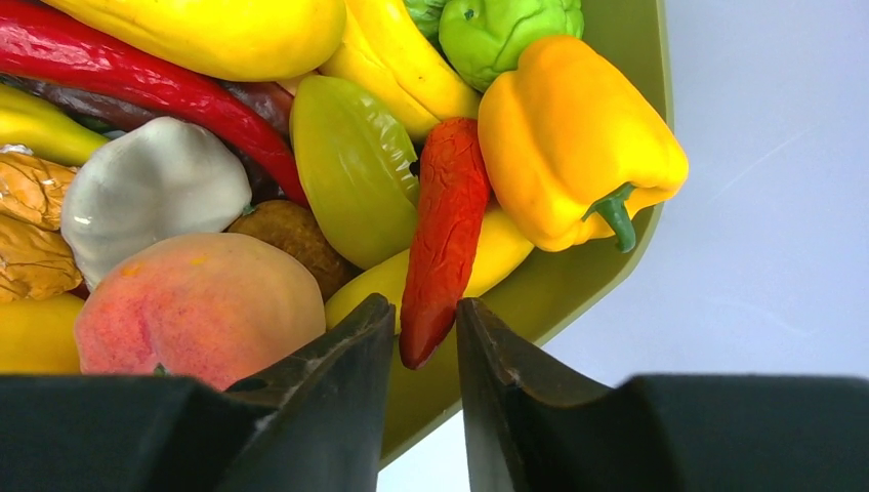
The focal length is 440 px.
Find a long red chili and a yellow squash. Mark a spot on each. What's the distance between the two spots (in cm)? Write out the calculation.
Long red chili: at (454, 179), depth ≈ 18.6 cm
Yellow squash: at (240, 40), depth ≈ 16.0 cm
Gap in the image plane ≈ 9.2 cm
Depth gap = 18.6 - 16.0 = 2.6 cm
Total distance = sqrt(gap in the image plane^2 + depth gap^2) = sqrt(9.2^2 + 2.6^2) = 9.6 cm
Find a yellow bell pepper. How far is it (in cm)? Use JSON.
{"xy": [37, 338], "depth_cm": 14.9}
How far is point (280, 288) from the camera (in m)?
0.147
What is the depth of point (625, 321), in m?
0.335
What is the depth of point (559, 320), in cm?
18.7
